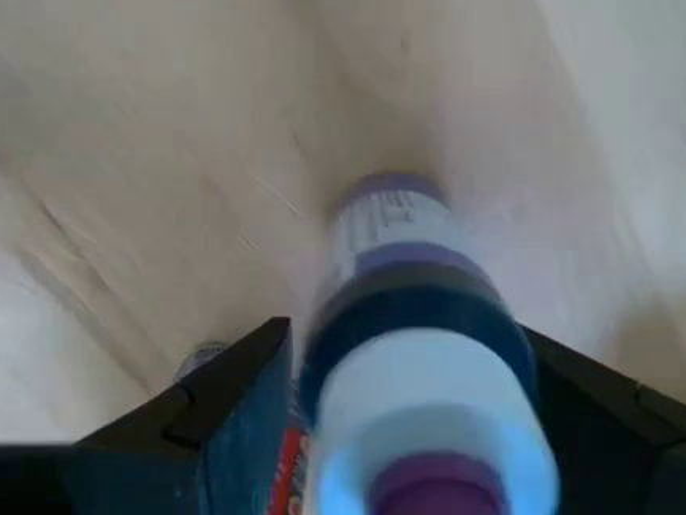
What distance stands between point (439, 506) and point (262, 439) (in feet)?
0.133

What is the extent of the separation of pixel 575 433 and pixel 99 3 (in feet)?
0.459

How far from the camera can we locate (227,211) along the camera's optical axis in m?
0.145

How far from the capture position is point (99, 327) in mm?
160

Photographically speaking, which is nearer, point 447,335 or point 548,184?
point 447,335

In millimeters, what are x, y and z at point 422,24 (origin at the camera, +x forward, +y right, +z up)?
(125, 19, 57)

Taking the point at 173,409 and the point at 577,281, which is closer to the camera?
the point at 173,409

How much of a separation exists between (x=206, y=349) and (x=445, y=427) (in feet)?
0.388

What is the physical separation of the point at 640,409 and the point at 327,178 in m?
0.095

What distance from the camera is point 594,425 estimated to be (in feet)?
0.227

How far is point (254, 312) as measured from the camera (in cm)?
15.6

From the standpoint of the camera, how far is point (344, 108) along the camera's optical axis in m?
0.133

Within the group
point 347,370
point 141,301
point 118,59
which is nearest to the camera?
point 347,370

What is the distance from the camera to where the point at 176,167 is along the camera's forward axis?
0.141 m

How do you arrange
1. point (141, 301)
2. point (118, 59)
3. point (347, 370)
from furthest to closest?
1. point (141, 301)
2. point (118, 59)
3. point (347, 370)

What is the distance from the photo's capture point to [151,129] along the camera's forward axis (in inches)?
5.42

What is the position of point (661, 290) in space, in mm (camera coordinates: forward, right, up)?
(147, 92, -10)

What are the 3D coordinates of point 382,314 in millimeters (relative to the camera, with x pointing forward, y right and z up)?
(71, 5, -8)

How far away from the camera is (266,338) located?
0.093m

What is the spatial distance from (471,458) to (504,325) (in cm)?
2.5

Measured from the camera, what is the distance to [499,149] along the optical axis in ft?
0.443

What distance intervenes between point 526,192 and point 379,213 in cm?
5.2

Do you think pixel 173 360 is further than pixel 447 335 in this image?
Yes
